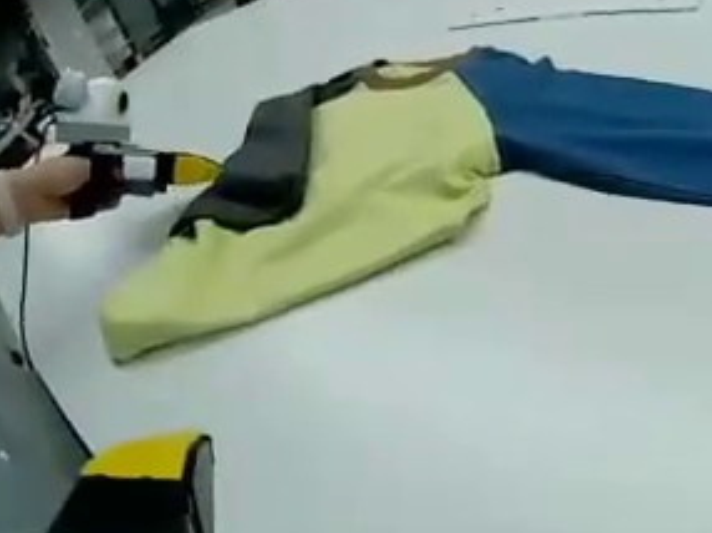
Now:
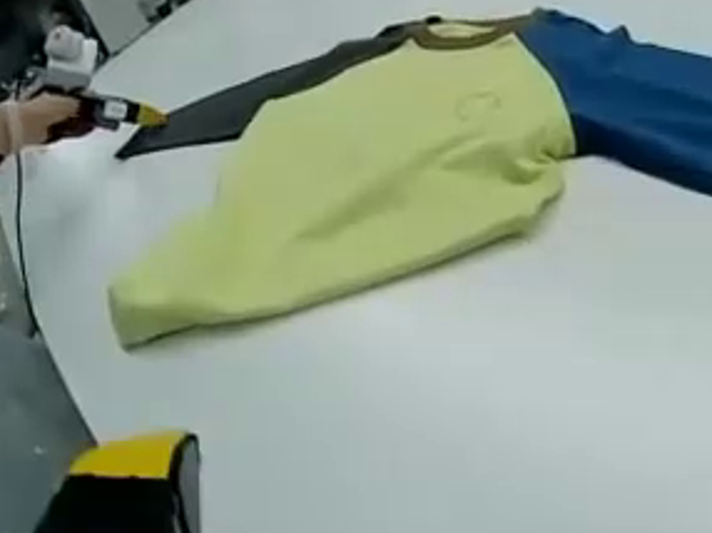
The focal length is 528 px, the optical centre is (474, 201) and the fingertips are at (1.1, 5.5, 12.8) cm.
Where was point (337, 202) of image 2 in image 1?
[297, 225]
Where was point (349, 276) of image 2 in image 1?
[307, 286]
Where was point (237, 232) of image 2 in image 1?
[212, 255]
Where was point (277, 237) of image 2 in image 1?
[246, 258]
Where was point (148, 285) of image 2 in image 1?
[133, 305]
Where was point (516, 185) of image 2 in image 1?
[448, 200]
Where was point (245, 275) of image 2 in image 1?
[219, 292]
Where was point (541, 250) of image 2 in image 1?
[472, 254]
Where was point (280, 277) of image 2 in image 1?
[249, 292]
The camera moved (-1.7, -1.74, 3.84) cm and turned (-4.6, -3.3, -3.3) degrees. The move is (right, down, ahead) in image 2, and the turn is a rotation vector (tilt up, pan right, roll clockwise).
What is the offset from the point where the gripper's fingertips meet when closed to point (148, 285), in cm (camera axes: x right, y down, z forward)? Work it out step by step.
Match in image 1: (133, 305)
Lens distortion: too large to triangulate
Depth by eye ≈ 28.1 cm
Right of the camera ≈ -20.3 cm
Down from the camera ≈ 5.2 cm
From the fingertips = (right, down, depth) - fingertips = (-20.3, 5.2, 28.1) - (1.1, 5.5, 12.8) = (-21.4, -0.3, 15.3) cm
Would the fingertips close on that exact spot? no
